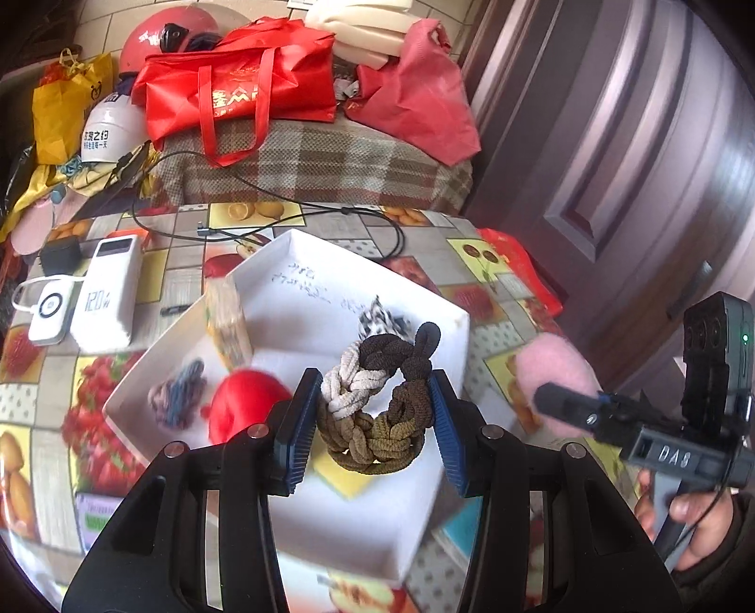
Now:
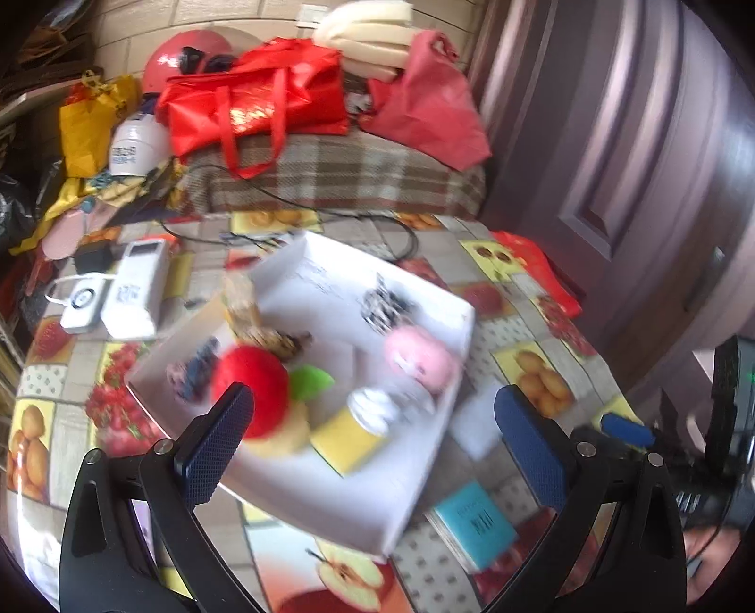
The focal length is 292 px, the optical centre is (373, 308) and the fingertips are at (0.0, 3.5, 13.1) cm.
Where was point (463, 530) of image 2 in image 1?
[469, 544]
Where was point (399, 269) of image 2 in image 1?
[389, 271]
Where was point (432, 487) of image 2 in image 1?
[439, 506]
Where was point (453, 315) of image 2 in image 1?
[447, 322]
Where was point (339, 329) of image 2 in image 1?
[330, 337]
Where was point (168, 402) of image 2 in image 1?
[150, 431]
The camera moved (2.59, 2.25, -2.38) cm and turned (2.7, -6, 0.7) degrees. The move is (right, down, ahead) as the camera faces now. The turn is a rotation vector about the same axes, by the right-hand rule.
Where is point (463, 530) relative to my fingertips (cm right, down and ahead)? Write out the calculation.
Same point in image 1: (469, 544)
Lens distortion: too large to triangulate
Estimated depth ≈ 17.2 cm
Right of the camera ≈ 7.1 cm
Down from the camera ≈ 17.5 cm
From the fingertips = (right, down, depth) - fingertips = (7.1, 17.5, 17.2) - (0.0, 3.5, 13.1) = (7.1, 14.0, 4.1) cm
If I closed now, would that point be between the fingertips? no
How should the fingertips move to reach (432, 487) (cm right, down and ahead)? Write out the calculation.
Same point in image 1: (439, 506)
Lens distortion: too large to triangulate
Estimated depth ≈ 22.3 cm
Right of the camera ≈ 5.3 cm
Down from the camera ≈ 16.1 cm
From the fingertips = (right, down, depth) - fingertips = (5.3, 16.1, 22.3) - (0.0, 3.5, 13.1) = (5.3, 12.6, 9.2) cm
If I closed now, would that point be between the fingertips? no
